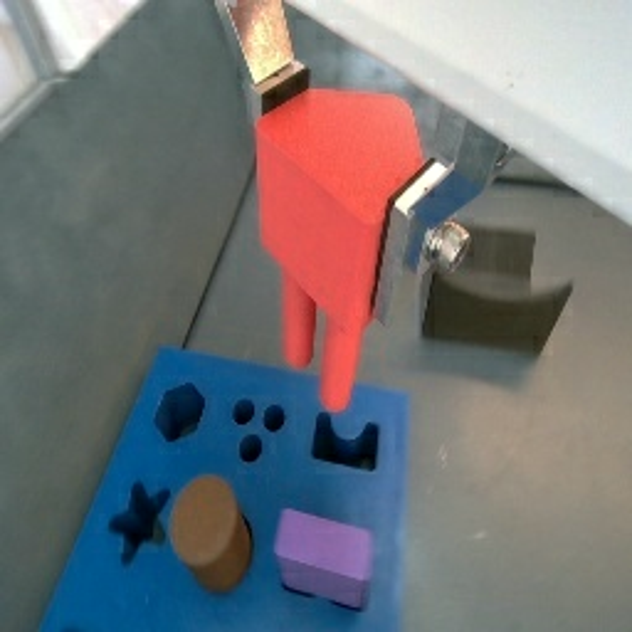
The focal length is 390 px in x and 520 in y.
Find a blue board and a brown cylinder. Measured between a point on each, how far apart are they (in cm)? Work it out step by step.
Blue board: pixel (354, 477), depth ≈ 29.0 cm
Brown cylinder: pixel (208, 534), depth ≈ 22.5 cm
Difference in the image plane ≈ 9.3 cm
Depth difference = 29.0 − 22.5 = 6.5 cm
Total distance = √(difference in the image plane² + depth difference²) = √(9.3² + 6.5²) = 11.3 cm
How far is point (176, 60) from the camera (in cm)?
50.6
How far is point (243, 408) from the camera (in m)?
0.333
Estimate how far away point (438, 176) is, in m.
0.102
